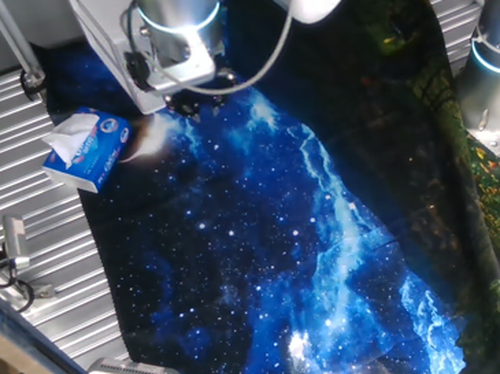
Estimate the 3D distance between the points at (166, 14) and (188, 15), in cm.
2.5
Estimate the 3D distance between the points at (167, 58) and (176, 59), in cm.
1.2
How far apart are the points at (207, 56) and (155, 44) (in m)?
0.067
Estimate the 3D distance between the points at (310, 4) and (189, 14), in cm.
14.3
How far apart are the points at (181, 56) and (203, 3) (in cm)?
10.4
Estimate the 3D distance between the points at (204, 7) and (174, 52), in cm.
9.2
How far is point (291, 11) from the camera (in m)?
0.739
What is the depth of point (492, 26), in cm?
101.9
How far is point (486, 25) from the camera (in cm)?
103.1
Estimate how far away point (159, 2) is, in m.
0.707
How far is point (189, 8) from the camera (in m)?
0.727
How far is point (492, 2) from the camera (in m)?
1.000
